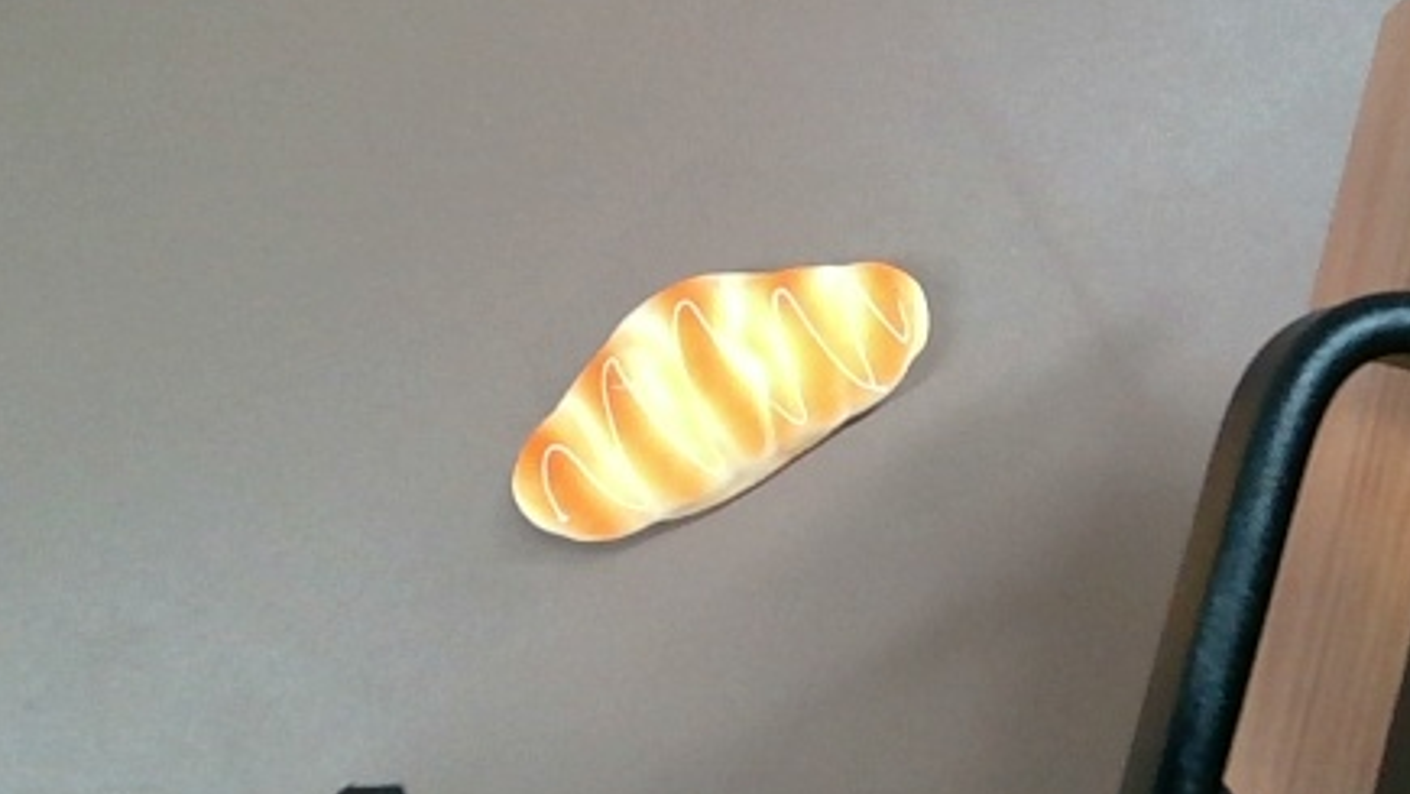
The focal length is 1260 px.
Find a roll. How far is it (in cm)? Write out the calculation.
Location: (717, 397)
Endpoints: (524, 510), (891, 266)
Span in the image = sqrt((891 - 524)**2 + (510 - 266)**2) = 441 px
True span ~ 13.7 cm
Distance = focal length * true span / span in the image = 1260 * 13.7 / 441 = 39.1 cm
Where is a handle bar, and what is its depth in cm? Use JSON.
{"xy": [1278, 513], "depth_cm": 13.0}
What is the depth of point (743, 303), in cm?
39.7
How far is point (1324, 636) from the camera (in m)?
0.184
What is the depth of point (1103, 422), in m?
0.397
